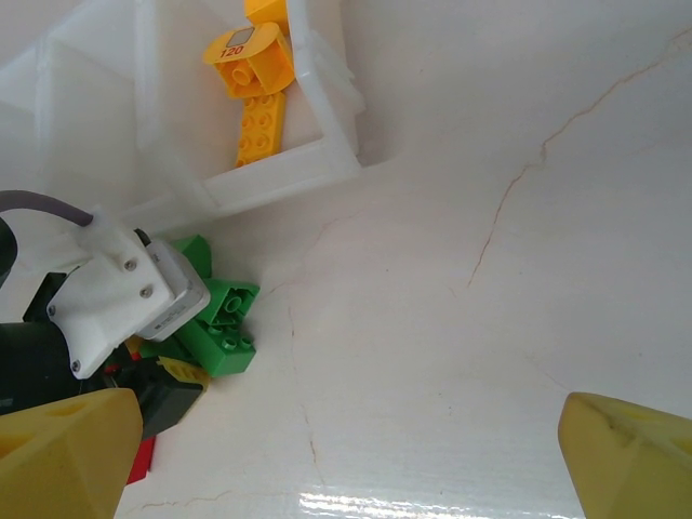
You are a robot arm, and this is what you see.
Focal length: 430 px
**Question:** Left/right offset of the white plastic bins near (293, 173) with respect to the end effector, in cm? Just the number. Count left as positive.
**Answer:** 3.4

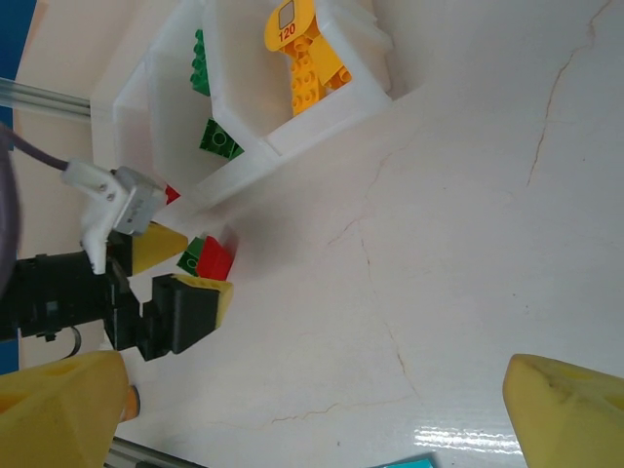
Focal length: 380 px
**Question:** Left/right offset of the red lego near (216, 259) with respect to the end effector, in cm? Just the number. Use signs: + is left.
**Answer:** 10.4

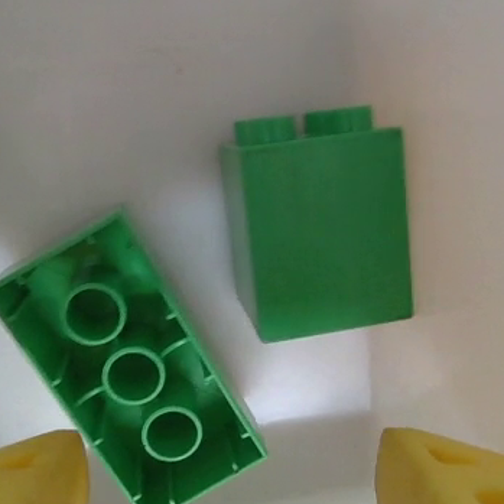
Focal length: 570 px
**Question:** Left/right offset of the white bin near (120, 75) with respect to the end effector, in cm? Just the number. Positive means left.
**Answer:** 2.5

